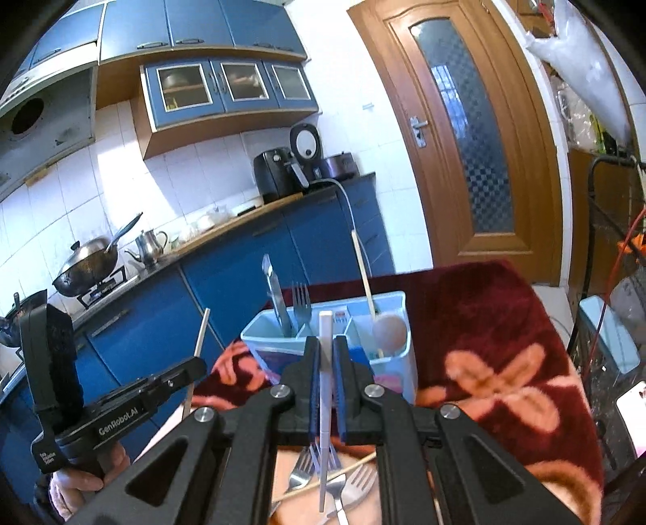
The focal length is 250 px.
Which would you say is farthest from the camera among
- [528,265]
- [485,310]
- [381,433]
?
[528,265]

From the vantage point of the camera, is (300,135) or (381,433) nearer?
(381,433)

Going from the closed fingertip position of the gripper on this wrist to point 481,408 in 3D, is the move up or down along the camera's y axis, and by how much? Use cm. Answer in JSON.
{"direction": "down", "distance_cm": 9.5}

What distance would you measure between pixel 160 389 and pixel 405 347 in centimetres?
22.1

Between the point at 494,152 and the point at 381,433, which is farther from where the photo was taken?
the point at 494,152

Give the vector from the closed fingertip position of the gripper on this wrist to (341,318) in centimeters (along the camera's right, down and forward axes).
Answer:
(1.9, 0.8, 15.5)

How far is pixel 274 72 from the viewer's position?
3.522 feet

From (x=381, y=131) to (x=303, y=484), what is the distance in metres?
1.568

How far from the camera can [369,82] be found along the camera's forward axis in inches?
43.37

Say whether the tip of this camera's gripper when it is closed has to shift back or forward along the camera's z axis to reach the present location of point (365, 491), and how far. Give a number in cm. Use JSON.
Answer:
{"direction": "forward", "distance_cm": 3.2}

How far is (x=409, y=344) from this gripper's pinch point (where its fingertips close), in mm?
132

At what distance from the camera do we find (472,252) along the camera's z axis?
126.3 centimetres

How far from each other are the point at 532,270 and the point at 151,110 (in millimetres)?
2070

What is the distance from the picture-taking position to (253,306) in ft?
2.888

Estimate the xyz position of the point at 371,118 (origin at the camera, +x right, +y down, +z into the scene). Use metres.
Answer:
(0.285, -0.969, 1.240)

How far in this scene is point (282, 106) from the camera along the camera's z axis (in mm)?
1148

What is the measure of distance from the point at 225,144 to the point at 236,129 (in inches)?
4.27

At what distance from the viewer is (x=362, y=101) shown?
119.8 cm

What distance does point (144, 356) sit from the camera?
580 millimetres

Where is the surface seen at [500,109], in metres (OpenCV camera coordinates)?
(0.879, -0.851, 0.770)

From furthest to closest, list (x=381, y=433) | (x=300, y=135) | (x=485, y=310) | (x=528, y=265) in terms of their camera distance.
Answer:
(x=300, y=135)
(x=528, y=265)
(x=485, y=310)
(x=381, y=433)

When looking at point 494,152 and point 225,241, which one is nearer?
point 225,241

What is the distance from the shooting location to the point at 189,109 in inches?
30.58

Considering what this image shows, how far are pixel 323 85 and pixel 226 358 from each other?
166.5 cm

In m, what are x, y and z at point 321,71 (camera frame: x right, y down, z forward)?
(-0.017, -1.382, 1.204)

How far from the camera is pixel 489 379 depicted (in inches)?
9.13

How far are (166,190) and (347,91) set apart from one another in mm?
1206
